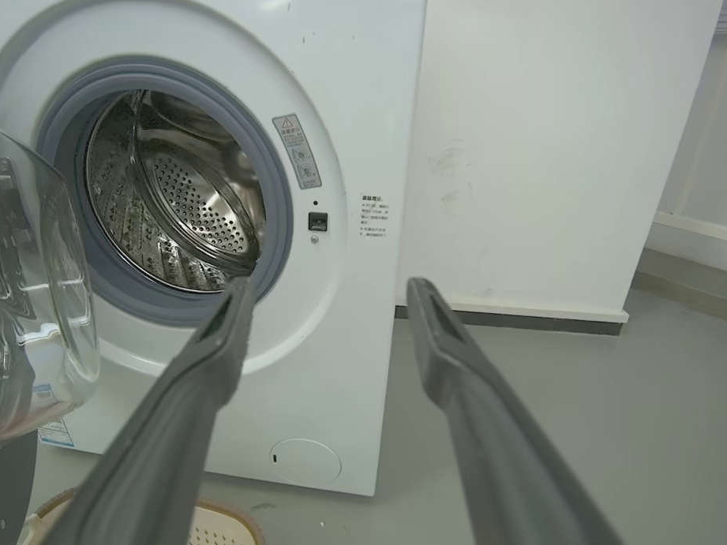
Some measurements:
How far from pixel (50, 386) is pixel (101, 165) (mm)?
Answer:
~438 mm
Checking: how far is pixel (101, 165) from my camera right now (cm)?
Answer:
~56.9 cm
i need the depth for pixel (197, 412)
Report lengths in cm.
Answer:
~7.6 cm
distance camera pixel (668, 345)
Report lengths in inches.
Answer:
~45.1 in
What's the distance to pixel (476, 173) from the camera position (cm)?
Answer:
~99.6 cm
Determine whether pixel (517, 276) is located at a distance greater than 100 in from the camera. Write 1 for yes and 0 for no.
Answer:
0
